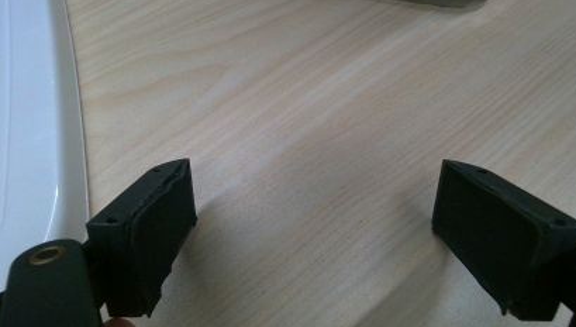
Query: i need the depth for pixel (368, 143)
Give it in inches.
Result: 4.7 inches.
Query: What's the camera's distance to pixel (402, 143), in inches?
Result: 4.7 inches.
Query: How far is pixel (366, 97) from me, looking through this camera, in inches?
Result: 5.1 inches.
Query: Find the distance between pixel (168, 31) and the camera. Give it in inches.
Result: 5.9 inches.
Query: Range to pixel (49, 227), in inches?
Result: 3.9 inches.
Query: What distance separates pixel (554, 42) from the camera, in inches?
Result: 5.7 inches.
